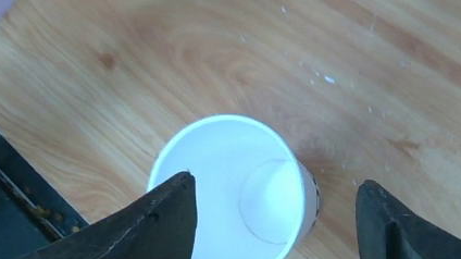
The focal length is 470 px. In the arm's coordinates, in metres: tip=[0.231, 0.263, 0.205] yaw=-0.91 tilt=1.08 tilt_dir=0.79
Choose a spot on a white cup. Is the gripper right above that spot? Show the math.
White cup: at (258, 193)
Going straight down, the gripper lands at: (353, 201)
Gap right in the picture ≈ -0.068 m
Gap up in the picture ≈ 0.006 m
Picture right, in the arm's axes = (cos(yaw), sin(yaw)) = (cos(-0.91), sin(-0.91)) = (0.614, -0.790)
Picture up, in the arm's axes = (-sin(yaw), cos(yaw)) = (0.790, 0.614)
Move = gap right × picture right + gap up × picture up = -0.068 × (0.614, -0.790) + 0.006 × (0.790, 0.614) = (-0.037, 0.057) m
New position = tip + move = (0.231, 0.263) + (-0.037, 0.057) = (0.194, 0.320) m
Distance to move = √((-0.037)² + 0.057²) = 0.068 m
Lined up (within 0.02 m)? 0.068 ≥ 0.02, so no
